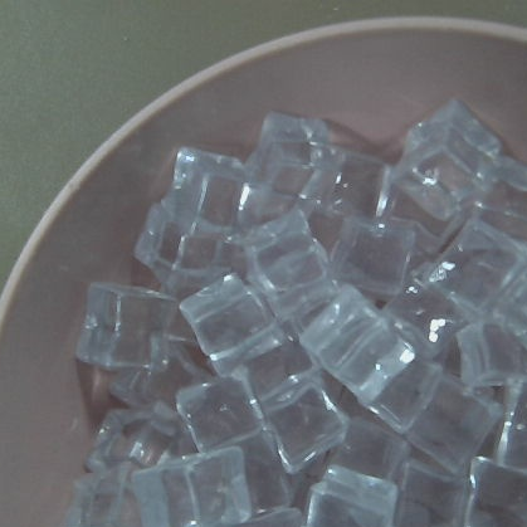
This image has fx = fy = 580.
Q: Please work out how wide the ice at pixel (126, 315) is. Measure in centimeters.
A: 2.0cm, roughly.
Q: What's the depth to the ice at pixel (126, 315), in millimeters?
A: About 171mm from the camera.
